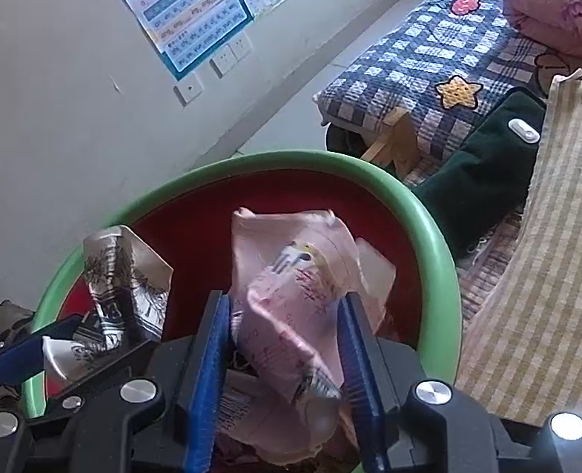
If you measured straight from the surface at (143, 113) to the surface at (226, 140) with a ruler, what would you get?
1.2 feet
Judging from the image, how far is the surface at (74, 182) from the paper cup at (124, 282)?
4.5 feet
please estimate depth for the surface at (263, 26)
5.2 feet
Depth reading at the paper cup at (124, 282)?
0.6 feet
